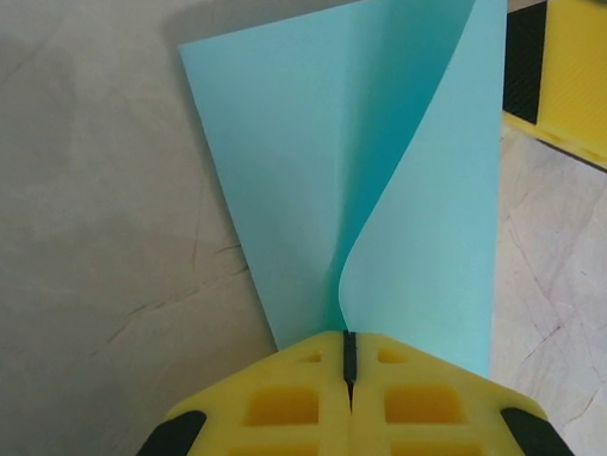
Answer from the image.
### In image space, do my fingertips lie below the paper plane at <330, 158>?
Yes.

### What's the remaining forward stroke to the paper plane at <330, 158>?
0.9 cm.

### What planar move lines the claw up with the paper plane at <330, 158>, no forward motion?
0.4 cm left / 3.9 cm up.

